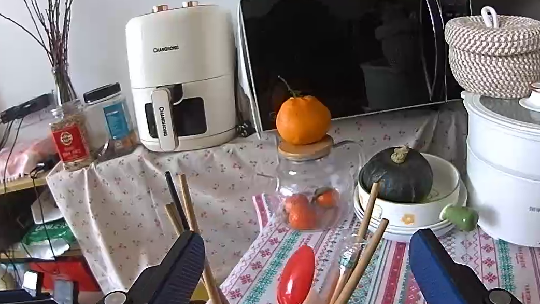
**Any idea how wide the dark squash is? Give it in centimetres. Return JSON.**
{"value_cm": 9.6}

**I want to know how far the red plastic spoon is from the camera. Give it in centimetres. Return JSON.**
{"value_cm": 17.8}

